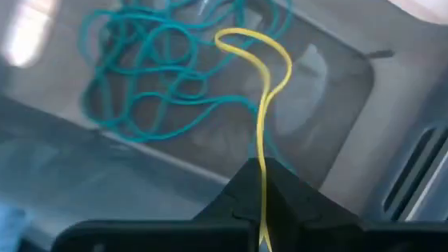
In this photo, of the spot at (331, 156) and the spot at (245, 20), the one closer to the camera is the spot at (245, 20).
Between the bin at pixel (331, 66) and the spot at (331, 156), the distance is 2.7 inches.
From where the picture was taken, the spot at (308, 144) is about 7.5 inches away.
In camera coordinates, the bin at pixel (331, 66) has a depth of 7.1 inches.
